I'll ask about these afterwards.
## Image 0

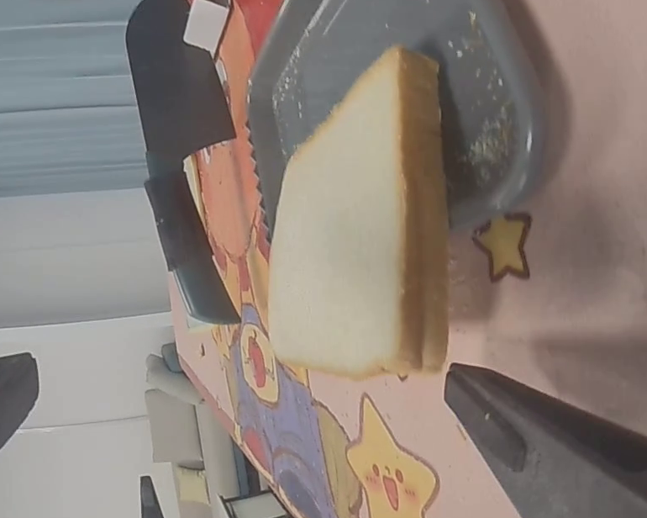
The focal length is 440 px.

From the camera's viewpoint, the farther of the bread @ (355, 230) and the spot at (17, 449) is the spot at (17, 449).
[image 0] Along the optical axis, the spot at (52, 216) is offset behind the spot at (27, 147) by 5 feet.
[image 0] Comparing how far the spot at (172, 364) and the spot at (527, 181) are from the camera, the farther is the spot at (172, 364).
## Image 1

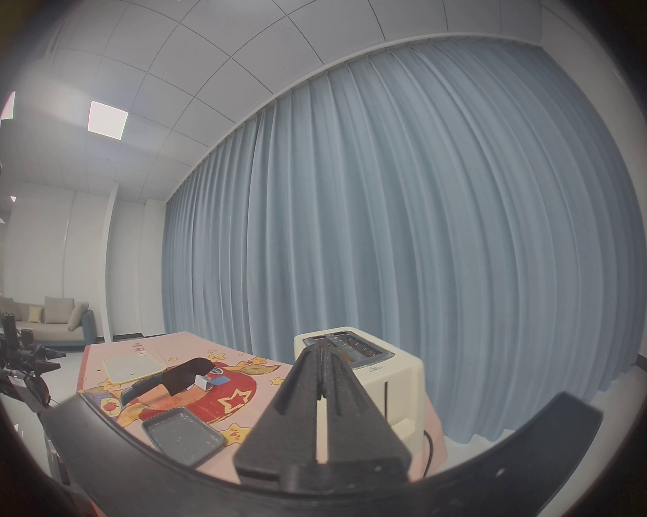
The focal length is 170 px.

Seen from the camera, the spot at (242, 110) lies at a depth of 5 feet.
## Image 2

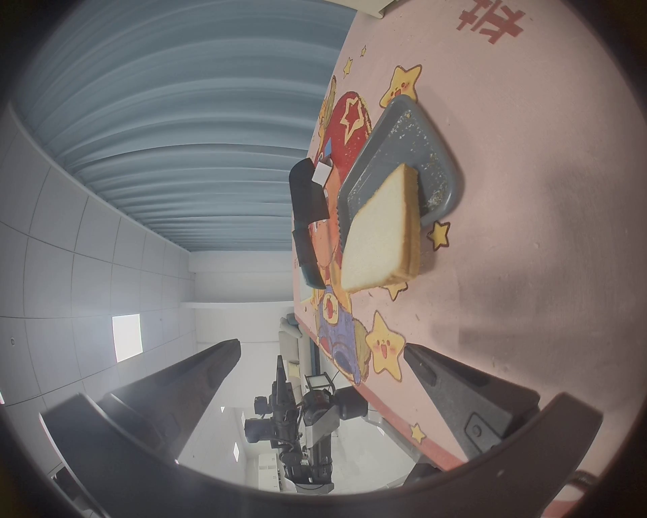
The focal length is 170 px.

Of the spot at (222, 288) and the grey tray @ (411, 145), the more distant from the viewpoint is the spot at (222, 288).
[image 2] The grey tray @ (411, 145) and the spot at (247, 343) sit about 16 feet from each other.
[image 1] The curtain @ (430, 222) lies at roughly 2 feet from the camera.
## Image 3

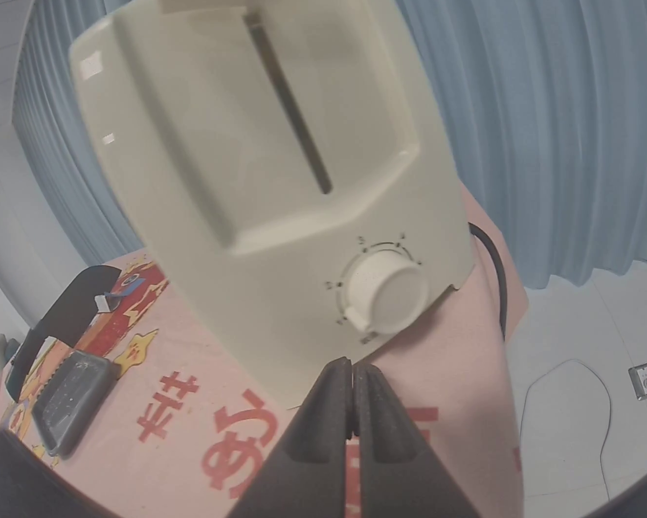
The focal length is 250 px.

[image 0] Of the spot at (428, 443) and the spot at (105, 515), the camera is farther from the spot at (105, 515).
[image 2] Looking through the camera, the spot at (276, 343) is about 13 feet away.
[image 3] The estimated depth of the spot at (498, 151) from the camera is 2 feet.
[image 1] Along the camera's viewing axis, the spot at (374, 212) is 3 feet out.
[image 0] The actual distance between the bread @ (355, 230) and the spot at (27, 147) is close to 9 feet.
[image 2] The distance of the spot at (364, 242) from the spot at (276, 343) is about 15 feet.
